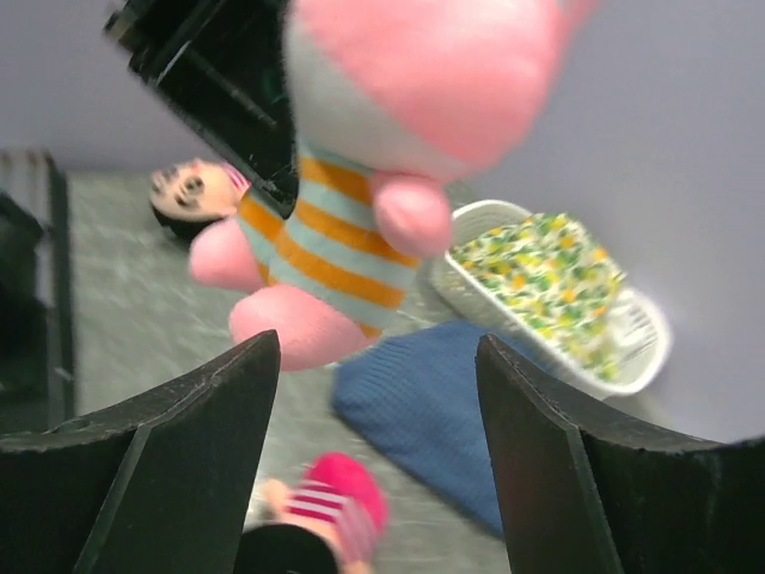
Comparing distances from the fingertips to the pink-hatted doll at [412, 92] and to the blue cloth at [408, 395], the shorter one belongs to the pink-hatted doll.
